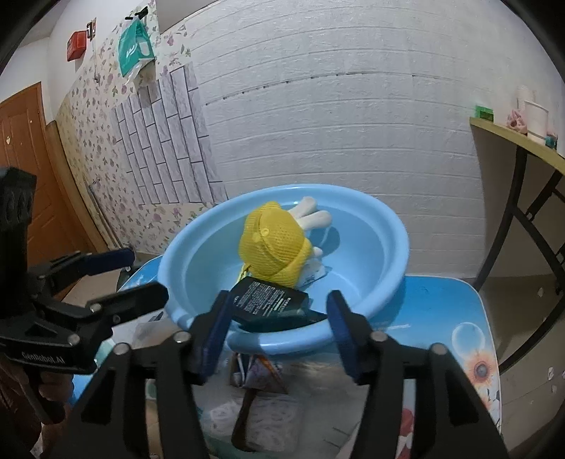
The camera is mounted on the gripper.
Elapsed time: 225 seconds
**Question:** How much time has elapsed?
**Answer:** The elapsed time is 225 seconds.

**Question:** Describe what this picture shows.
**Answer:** Black robotic grippers are near a light blue basin holding a yellow object and some dark and white items, on a surface with a colorful printed cover in a room with a white brick-patterned wall.

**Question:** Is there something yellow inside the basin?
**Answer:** Yes, there is.

**Question:** How far into the scene is the spot at pixel (335, 421), counting from the camera? A rough figure will do.
**Answer:** 0.13 m.

**Question:** distance from the spot at pixel (283, 212) to the table near (441, 307)? A rough figure will do.
**Answer:** 0.23 m.

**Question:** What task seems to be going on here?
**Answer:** Handling a basin of items

